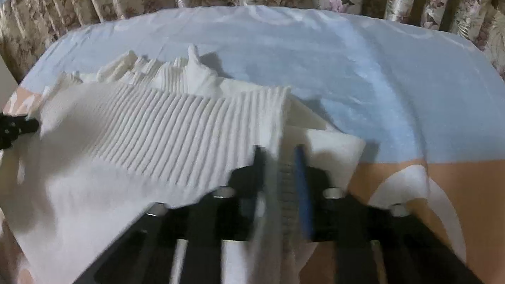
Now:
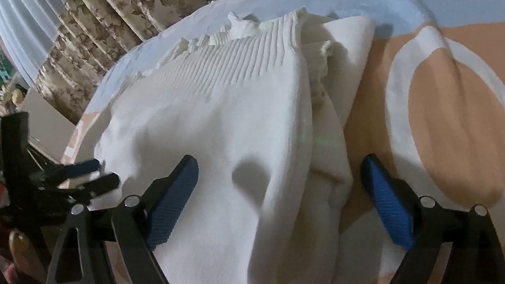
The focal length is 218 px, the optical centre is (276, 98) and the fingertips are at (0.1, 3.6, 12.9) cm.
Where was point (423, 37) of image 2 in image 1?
[408, 177]
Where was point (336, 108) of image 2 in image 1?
[298, 264]
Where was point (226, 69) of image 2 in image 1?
[174, 150]
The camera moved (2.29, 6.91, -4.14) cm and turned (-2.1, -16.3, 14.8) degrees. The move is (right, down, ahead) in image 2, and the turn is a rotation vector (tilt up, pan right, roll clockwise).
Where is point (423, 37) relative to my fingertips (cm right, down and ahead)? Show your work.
In image 1: (408, 177)
Lens distortion: significant, but it mostly cancels in the depth
Without the rotation = (408, 177) rotated by (2.1, 16.3, -14.8) degrees = (532, 134)
Disparity in x = 532 - 423 = 109 px
Pixels from centre = 532 - 276 = 256 px
Depth = (focal length · move right - pixels from centre · move ahead) / disparity = (218 · 2.29 - 256 · (-4.14)) / 109 = (499.22 - (-1059.84)) / 109 = 1559.06 / 109 = 14.3 cm
Right of the camera ≈ 11.9 cm
Down from the camera ≈ -5.0 cm
From the fingertips = (right, down, depth) - fingertips = (11.9, -5.0, 14.3) - (0.1, 3.6, 12.9) = (11.8, -8.6, 1.4) cm
Would closing now pinch that exact spot? no
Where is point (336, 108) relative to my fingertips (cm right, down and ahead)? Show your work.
In image 1: (298, 264)
Lens distortion: too large to triangulate
Estimated depth ≈ 13.1 cm
Right of the camera = (x - centre x) · depth / focal length = (336 - 276) · 13.1 / 218 = 3.6 cm
Down from the camera = (y - centre y) · depth / focal length = (108 - 98) · 13.1 / 218 = 0.6 cm
From the fingertips = (right, down, depth) - fingertips = (3.6, 0.6, 13.1) - (0.1, 3.6, 12.9) = (3.5, -3.0, 0.2) cm
Would closing now pinch that exact spot? no
